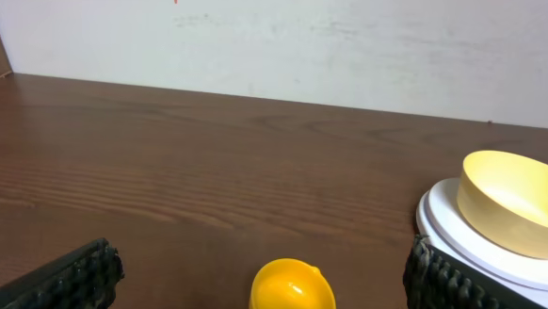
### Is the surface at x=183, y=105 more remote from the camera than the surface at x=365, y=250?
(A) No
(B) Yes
B

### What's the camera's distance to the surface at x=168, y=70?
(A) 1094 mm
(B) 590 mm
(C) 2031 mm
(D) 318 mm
B

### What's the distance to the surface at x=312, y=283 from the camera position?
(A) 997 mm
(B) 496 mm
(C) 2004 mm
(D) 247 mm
D

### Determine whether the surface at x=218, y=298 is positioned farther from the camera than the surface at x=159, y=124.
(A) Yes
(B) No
B

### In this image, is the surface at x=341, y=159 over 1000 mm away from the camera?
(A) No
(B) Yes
A

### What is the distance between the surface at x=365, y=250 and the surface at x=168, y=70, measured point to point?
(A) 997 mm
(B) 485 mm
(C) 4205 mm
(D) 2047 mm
B

